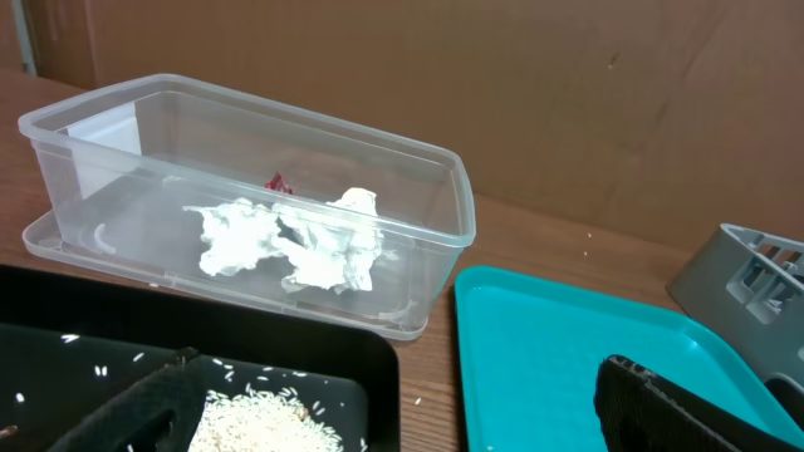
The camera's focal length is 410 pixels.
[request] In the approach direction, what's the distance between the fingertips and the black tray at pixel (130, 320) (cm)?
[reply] Close to 13.2 cm.
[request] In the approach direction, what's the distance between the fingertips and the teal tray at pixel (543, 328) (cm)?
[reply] Close to 24.2 cm.
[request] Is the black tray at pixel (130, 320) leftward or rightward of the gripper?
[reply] The answer is left.
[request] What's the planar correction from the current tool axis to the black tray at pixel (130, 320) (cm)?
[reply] Move 17.1 cm left and 9.3 cm down.
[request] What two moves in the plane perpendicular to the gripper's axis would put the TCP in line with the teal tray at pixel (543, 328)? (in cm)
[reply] It's 13.7 cm right and 19.1 cm down in the gripper's frame.
